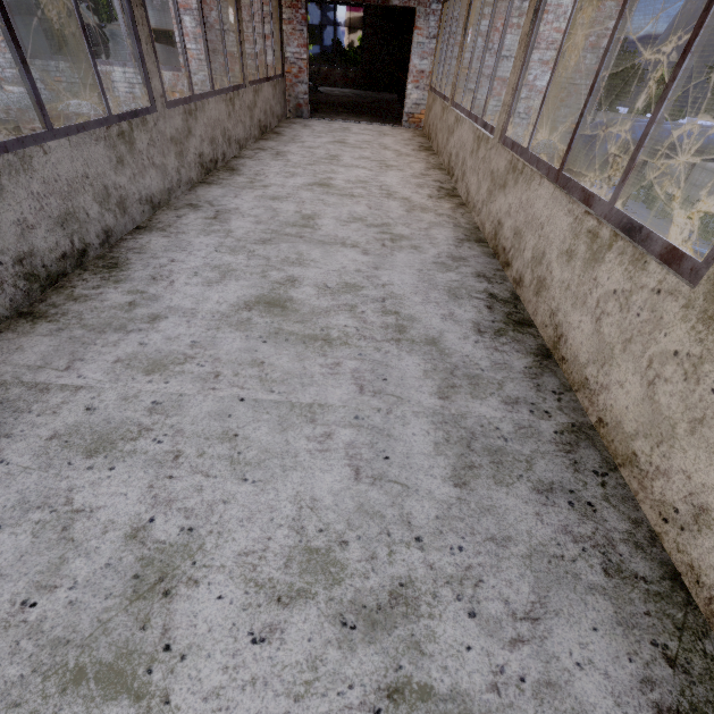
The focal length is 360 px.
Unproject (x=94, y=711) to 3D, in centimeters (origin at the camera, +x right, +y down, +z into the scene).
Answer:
(-71, 96, 99)

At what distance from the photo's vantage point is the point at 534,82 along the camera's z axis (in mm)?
8560

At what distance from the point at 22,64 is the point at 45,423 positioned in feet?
7.37

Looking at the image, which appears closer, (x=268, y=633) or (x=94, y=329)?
(x=268, y=633)

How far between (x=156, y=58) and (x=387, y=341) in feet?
12.3

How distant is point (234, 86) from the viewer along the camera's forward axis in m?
5.62

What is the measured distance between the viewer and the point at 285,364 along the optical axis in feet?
6.90

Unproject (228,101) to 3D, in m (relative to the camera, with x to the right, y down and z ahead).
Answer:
(-1.90, -3.79, 5.43)

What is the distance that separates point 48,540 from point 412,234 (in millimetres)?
3556

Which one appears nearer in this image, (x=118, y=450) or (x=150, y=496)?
(x=150, y=496)

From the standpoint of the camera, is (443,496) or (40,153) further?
(40,153)

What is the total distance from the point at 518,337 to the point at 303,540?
1895mm

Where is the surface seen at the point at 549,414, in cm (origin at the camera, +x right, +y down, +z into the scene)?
(104, 31, 194)

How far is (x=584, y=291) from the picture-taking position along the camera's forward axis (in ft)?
6.80

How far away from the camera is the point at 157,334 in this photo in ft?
7.35

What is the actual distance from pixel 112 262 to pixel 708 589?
3873 mm

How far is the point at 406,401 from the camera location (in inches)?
76.6

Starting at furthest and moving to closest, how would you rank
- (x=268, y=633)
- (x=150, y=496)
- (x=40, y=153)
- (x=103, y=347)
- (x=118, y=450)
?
(x=40, y=153), (x=103, y=347), (x=118, y=450), (x=150, y=496), (x=268, y=633)

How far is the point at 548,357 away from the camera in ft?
7.63

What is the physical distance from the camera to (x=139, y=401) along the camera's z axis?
183cm

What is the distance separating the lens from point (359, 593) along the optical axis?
124 centimetres

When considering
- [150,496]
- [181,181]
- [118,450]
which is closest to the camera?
[150,496]

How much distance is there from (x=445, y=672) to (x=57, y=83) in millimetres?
13408
